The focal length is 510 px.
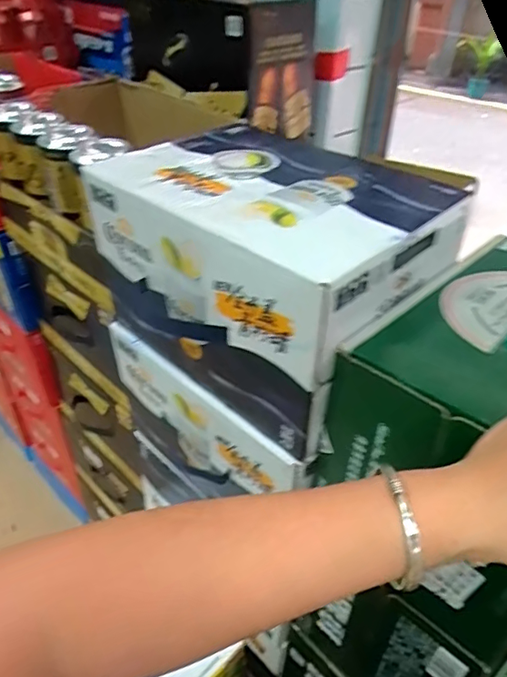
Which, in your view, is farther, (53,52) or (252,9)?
(53,52)

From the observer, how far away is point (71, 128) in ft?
1.822

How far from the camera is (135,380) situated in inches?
22.90

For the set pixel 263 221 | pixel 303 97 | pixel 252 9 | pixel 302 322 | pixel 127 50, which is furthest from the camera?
pixel 127 50

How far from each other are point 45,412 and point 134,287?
65.1 centimetres

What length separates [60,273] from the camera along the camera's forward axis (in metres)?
0.634

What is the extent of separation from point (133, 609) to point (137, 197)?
29.7cm

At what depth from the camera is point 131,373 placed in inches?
22.90

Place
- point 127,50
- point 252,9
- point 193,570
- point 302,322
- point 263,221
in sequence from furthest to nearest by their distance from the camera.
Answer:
point 127,50 → point 252,9 → point 263,221 → point 302,322 → point 193,570

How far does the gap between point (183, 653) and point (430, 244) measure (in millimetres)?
316

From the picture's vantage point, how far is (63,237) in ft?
1.934

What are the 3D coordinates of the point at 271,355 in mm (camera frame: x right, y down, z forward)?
(13, 12, 373)

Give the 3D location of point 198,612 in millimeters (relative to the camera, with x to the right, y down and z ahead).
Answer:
(-25, 124, 229)

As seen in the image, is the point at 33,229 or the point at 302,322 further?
the point at 33,229

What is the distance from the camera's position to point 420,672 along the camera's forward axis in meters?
0.446

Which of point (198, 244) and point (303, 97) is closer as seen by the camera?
point (198, 244)

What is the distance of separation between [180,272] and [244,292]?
7.4 centimetres

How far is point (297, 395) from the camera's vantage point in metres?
0.379

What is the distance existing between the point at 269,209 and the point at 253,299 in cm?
7.8

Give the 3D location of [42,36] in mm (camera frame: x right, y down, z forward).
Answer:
(-363, -518, 872)

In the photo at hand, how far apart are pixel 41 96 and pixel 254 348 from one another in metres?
0.544

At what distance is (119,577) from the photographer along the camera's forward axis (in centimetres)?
23.2

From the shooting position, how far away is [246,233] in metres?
0.360
